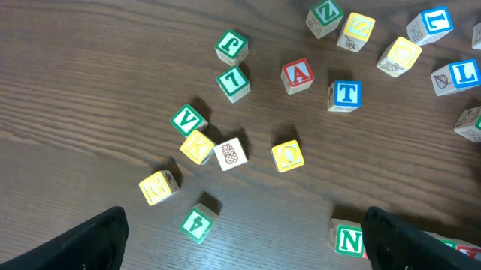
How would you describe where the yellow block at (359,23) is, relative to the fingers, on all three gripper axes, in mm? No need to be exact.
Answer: right: 139, up: 65 and forward: 245
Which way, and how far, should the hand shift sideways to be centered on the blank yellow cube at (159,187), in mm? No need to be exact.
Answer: left: 95
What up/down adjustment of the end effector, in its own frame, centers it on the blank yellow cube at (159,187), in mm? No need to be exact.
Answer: down: 105
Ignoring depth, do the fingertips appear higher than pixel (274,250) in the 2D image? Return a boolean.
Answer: true
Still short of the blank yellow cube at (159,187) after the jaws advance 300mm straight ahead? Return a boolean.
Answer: false
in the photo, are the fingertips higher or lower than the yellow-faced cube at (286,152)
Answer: lower
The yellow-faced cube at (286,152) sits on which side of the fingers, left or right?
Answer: right
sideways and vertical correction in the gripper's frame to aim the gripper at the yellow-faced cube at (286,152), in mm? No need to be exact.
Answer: right: 50 and down: 66
